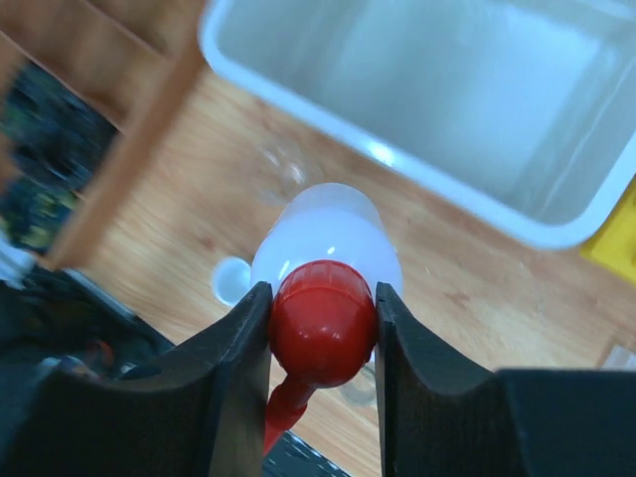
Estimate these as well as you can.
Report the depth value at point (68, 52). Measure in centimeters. Estimated at 51.9 centimeters.
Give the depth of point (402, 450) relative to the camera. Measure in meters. It's roughly 0.076 meters from the lens.
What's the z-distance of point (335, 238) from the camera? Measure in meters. It's roughly 0.157 meters from the lens.
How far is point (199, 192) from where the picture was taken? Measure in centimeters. Around 47.2 centimeters.
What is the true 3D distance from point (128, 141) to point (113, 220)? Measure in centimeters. Roughly 10.3 centimeters in a straight line.
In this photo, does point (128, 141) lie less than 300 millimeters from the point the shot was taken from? Nope.
